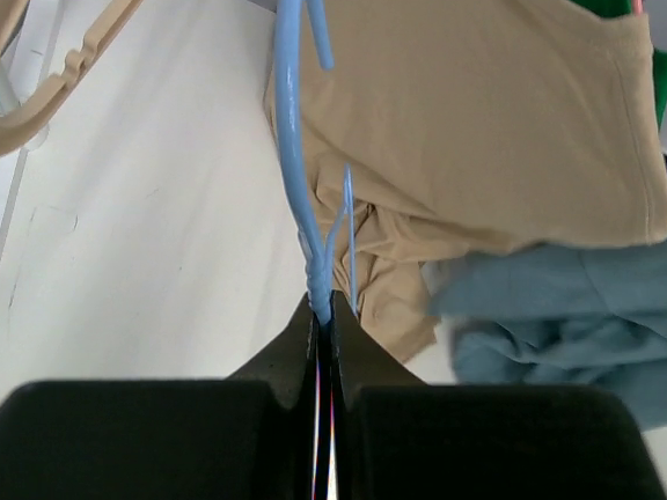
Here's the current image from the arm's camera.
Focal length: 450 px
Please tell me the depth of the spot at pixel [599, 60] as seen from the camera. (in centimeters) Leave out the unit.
25.5
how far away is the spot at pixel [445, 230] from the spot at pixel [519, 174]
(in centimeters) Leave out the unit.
16.8
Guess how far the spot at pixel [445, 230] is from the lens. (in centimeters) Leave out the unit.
51.3
